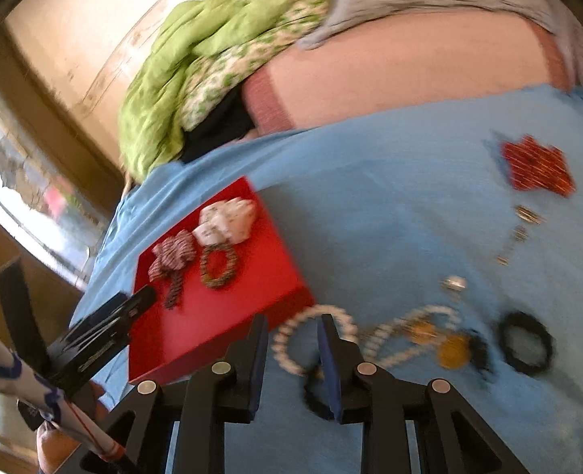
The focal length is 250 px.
- measured depth of the surface at (114,192) (cm): 98.0
- measured distance the surface at (182,221) to the surface at (480,204) (cm): 40.8
- lens-to-surface at (480,204) distance (cm): 19.6
- camera range to the surface at (182,221) (cm): 37.5
- which farther the surface at (400,193) or the surface at (435,128): surface at (435,128)
- more distant: the surface at (406,185) or the surface at (247,239): surface at (247,239)
